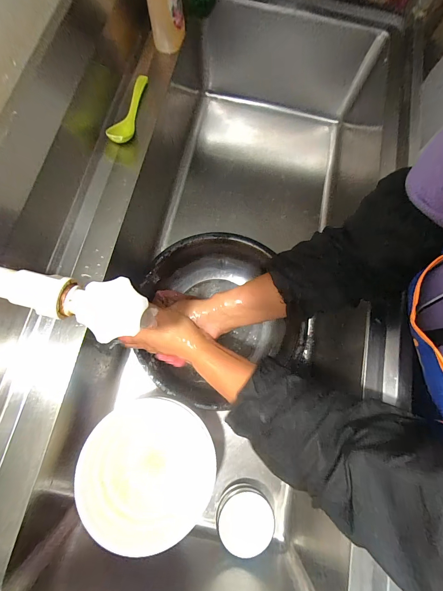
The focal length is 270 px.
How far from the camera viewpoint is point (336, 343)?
0.604 m

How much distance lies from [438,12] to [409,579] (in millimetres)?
2575

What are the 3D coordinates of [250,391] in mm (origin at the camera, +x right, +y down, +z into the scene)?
(31, 105, 297)

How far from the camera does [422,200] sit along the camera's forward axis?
24.2cm

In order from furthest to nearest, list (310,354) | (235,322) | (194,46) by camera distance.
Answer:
1. (194,46)
2. (310,354)
3. (235,322)

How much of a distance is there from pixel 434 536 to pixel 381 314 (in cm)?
30.2

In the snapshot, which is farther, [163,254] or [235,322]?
[163,254]

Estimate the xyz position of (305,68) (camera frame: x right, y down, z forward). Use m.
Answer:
(0.253, -0.685, 0.818)

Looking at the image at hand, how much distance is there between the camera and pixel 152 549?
1.239ft

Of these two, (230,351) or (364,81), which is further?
(364,81)

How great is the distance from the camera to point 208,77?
0.857 metres

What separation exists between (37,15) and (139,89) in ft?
0.584

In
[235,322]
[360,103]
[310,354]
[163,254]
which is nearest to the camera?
[235,322]

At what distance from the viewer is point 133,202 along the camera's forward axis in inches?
26.77

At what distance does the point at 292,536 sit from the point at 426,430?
0.458 metres

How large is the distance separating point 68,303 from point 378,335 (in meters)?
0.423

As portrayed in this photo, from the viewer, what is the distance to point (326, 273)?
0.344 m

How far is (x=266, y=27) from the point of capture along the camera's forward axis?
66.3 centimetres

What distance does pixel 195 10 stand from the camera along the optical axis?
574 millimetres

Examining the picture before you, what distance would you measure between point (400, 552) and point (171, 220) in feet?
2.215

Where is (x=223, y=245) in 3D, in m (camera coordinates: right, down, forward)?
(0.004, -0.108, 0.590)

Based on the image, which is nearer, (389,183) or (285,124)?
(389,183)

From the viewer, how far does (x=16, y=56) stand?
1.092 feet
